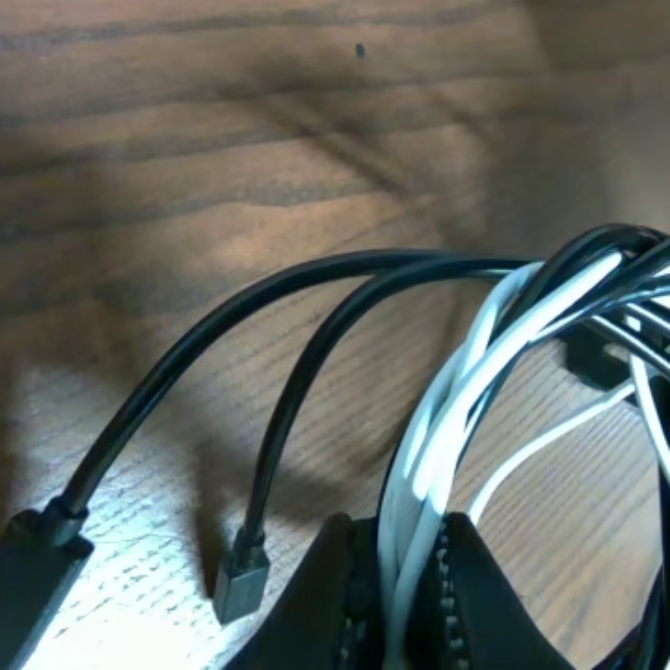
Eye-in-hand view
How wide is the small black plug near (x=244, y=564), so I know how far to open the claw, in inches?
0.5
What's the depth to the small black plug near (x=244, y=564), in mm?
148
